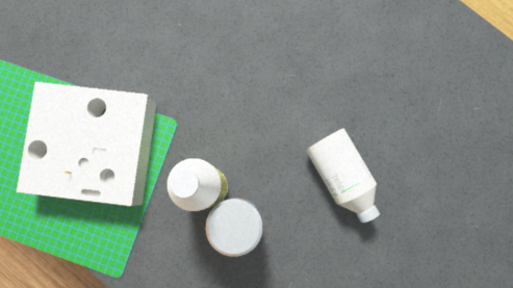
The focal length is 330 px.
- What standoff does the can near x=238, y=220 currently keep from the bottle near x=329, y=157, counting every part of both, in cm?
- Around 11.1 cm.
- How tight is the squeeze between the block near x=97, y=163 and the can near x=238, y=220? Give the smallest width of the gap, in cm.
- Around 12.2 cm.
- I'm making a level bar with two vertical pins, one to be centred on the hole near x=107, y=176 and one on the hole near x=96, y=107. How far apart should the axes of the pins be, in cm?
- Around 10.6 cm.
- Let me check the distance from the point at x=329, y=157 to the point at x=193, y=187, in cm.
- Around 21.6 cm.
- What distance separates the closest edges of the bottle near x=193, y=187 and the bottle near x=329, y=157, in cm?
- Around 13.4 cm.
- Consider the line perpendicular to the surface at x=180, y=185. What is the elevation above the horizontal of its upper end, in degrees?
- Around 90°.
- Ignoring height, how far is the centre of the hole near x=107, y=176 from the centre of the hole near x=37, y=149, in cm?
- Around 11.5 cm.
